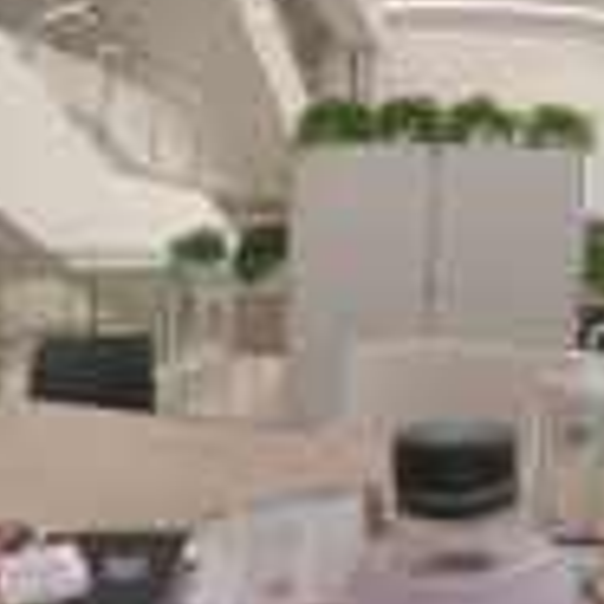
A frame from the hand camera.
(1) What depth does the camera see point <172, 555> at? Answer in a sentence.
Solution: Relative to the camera, point <172, 555> sits at a depth of 20.8 inches.
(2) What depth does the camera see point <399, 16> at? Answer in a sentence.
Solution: Relative to the camera, point <399, 16> sits at a depth of 285.4 inches.
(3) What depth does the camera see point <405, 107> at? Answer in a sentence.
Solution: Relative to the camera, point <405, 107> sits at a depth of 118.9 inches.
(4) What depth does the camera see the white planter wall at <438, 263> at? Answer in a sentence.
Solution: Relative to the camera, the white planter wall at <438, 263> sits at a depth of 112.4 inches.
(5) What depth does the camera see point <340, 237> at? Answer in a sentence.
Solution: Relative to the camera, point <340, 237> sits at a depth of 119.3 inches.
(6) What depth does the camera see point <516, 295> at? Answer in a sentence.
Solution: Relative to the camera, point <516, 295> sits at a depth of 107.0 inches.
